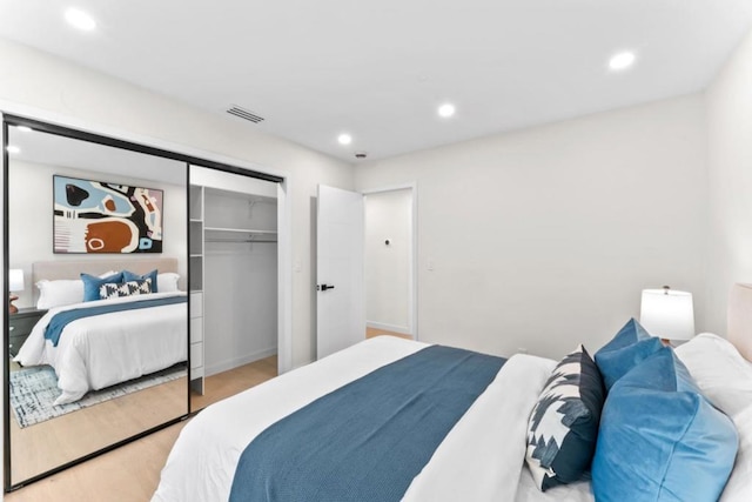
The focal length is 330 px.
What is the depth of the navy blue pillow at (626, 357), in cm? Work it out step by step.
Opposite edges: (603, 383), (659, 338)
Actual span ≈ 29.2 cm
Span in the image = sqrt((659 - 603)^2 + (383 - 338)^2) = 72 px
Depth = focal length * actual span / span in the image = 330 * 29.2 / 72 = 133.8 cm
